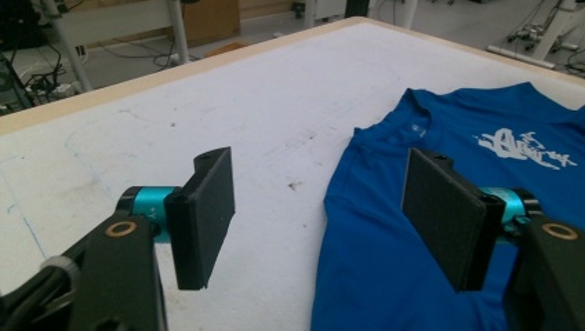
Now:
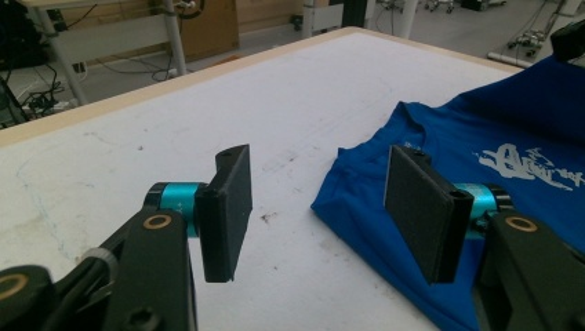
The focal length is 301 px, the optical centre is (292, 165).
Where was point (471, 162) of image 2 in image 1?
[471, 143]
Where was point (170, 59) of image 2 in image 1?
[172, 44]
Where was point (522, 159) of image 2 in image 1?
[516, 142]
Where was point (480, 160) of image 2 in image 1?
[479, 142]
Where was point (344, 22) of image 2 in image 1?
[347, 11]
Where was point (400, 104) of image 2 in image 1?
[408, 90]
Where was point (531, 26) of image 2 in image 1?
[531, 20]
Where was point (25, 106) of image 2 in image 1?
[27, 88]
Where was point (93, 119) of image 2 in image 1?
[124, 97]
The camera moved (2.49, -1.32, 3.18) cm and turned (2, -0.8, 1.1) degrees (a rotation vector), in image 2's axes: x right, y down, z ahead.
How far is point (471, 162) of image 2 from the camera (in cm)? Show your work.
Match in image 1: (471, 143)
Lens distortion: small
With the camera's turn undone = (471, 143) rotated by (-2, 0.8, -1.1) degrees = (476, 150)
Shift in y = 150 - 162 = -12 px
Pixels from centre = 150 - 165 = -15 px
Depth = (focal length · move down - pixels from centre · move ahead) / shift = (301 · (-1.32) - (-15) · 3.18) / (-12) = (-397.32 - (-47.7)) / (-12) = -349.62 / (-12) = 29.1 cm
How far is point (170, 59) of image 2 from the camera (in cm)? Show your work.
Match in image 1: (172, 44)
Lens distortion: small
With the camera's turn undone = (172, 44) rotated by (-2, 0.8, -1.1) degrees = (176, 59)
Shift in x = 176 - 170 = 6 px, too small to triangulate
Depth ≈ 222.8 cm
